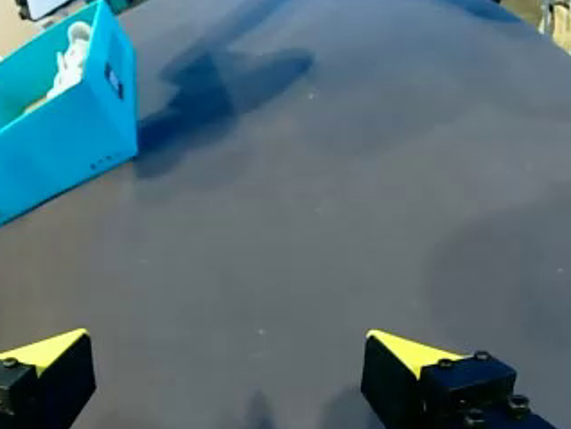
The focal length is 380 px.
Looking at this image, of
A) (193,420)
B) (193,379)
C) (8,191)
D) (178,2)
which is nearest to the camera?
(193,420)

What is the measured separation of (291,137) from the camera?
17.24 inches

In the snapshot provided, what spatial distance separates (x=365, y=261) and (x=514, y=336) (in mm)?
151

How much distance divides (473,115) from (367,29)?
0.790 feet

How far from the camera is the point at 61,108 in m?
0.387

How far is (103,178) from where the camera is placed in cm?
48.1

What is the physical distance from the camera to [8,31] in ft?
5.969

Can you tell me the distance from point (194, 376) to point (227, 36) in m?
0.561

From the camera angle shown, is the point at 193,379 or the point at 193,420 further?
the point at 193,379

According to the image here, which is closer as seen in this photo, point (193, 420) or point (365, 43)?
point (193, 420)

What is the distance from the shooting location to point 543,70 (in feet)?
1.333

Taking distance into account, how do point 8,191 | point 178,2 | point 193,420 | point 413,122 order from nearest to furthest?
point 193,420
point 413,122
point 8,191
point 178,2

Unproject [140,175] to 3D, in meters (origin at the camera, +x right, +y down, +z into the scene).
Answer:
(-0.186, -0.051, 0.464)

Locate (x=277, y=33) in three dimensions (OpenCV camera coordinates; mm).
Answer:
(-6, -303, 587)

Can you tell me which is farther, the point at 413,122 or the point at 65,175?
the point at 65,175

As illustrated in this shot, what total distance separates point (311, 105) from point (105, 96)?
0.268 metres

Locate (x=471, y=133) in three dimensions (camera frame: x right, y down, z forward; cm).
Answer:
(20.9, -8.5, 38.0)

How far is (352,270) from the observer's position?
32.9 centimetres

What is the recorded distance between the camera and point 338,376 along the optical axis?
0.280 meters

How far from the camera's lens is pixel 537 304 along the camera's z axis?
0.875ft

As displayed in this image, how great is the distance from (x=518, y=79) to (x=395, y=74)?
0.171m

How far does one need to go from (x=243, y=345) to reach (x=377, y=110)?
30.0 centimetres

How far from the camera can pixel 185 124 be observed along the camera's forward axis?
0.500 metres
